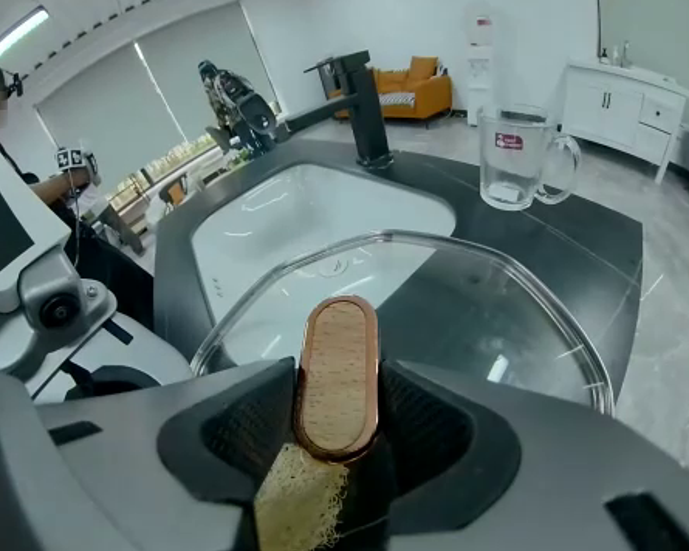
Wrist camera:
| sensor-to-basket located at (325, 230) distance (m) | Not in this picture |
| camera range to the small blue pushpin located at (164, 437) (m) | Small blue pushpin not visible |
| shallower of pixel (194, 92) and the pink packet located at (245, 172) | Not visible |
